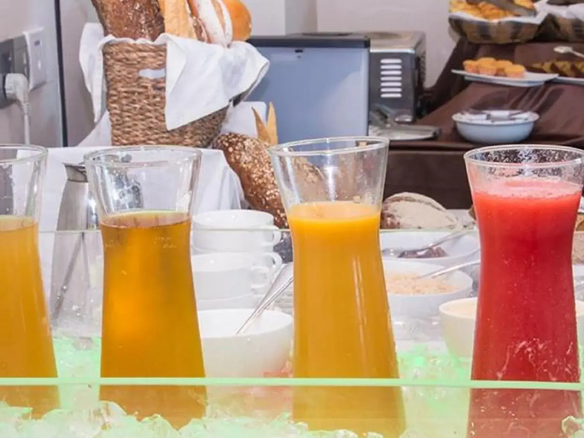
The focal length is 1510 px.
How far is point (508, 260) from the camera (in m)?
1.259
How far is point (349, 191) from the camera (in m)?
1.254
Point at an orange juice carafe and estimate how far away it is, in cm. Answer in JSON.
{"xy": [341, 285], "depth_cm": 125.1}
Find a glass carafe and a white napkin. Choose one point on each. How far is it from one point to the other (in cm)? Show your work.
Glass carafe: pixel (525, 291), depth ~ 125.3 cm
White napkin: pixel (182, 73), depth ~ 203.5 cm
Offset across the image ~ 44.6 cm
Depth offset = 203.5 - 125.3 = 78.2 cm
Straight-line distance = sqrt(offset across the image**2 + depth offset**2) = sqrt(44.6**2 + 78.2**2) = 90.0 cm
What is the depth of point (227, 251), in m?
1.554
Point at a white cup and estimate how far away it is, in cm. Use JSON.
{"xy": [466, 323], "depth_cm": 139.4}
